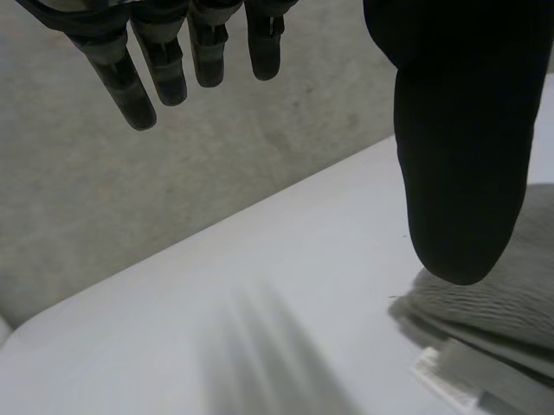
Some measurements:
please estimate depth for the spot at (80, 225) about 60 centimeters
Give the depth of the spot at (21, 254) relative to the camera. about 57 centimeters
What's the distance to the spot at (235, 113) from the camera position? about 68 centimeters
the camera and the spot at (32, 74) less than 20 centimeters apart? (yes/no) no
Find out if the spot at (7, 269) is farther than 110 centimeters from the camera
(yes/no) no
